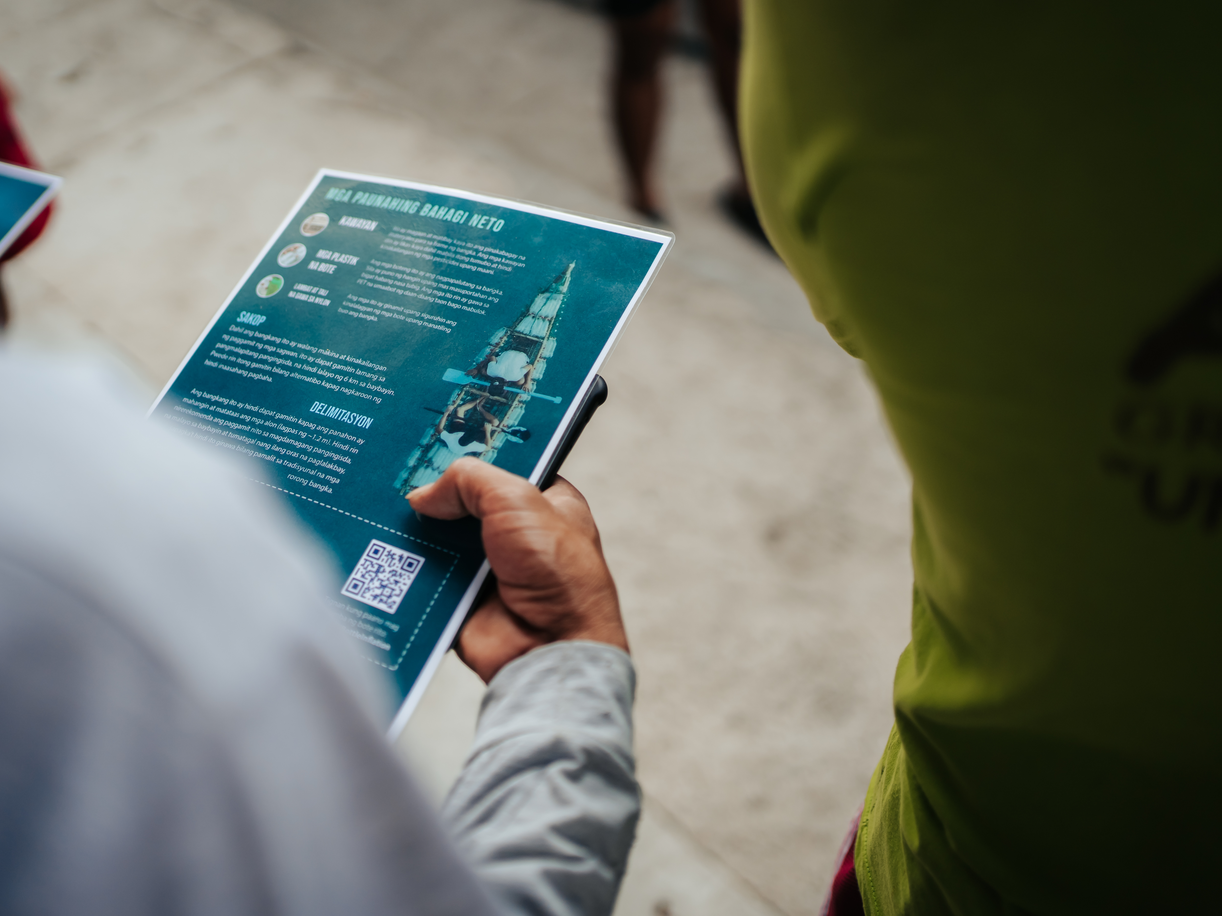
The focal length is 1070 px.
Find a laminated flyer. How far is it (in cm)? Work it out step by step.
Location: (408, 378)
Endpoints: (335, 602), (500, 203)
Span in the image = √((500 − 335)² + (602 − 203)²) = 432 px
Actual span ≈ 24.0 cm
Distance = focal length × actual span / span in the image = 1070 × 24.0 / 432 = 59.4 cm
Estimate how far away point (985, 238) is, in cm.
36.1
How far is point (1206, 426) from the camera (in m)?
0.351
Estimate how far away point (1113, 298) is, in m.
0.349
